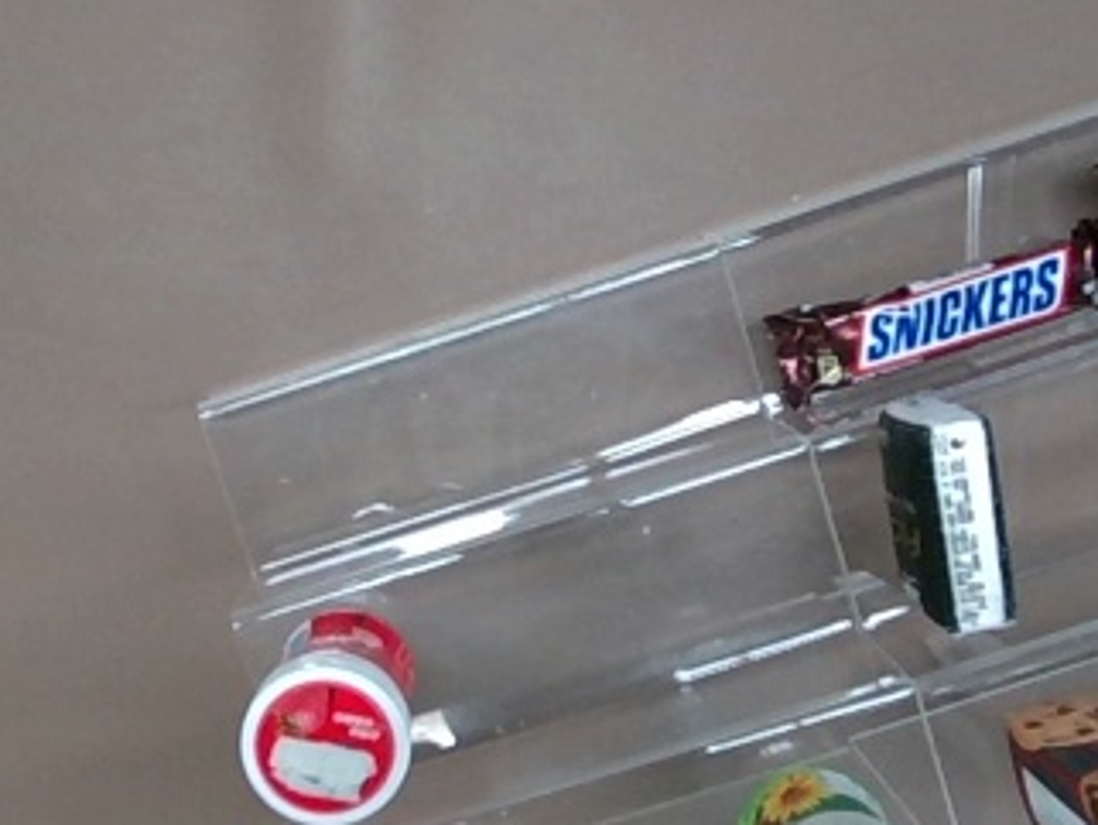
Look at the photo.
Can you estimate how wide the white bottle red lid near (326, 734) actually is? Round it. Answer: 5cm
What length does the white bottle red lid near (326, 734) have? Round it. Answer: 7cm
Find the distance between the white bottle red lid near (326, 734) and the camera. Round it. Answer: 42cm
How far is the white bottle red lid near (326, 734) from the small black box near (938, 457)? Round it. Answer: 21cm
